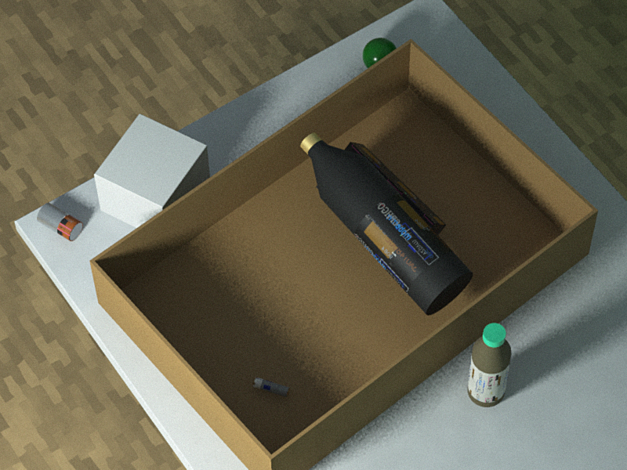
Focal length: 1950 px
- Camera distance of the battery at x=271, y=387? Use a full sentence.
- Relative to the camera, the battery at x=271, y=387 sits at a depth of 2.74 m.
- I want the one farther from the camera, the spot at pixel x=82, y=87 or the spot at pixel x=509, y=166. Use a full sentence.
- Depth comparison of the spot at pixel x=82, y=87 and the spot at pixel x=509, y=166: the farther is the spot at pixel x=82, y=87.
- Does the gap between the lens and the bottle at x=489, y=366 exceed 5 m? True or false?
- false
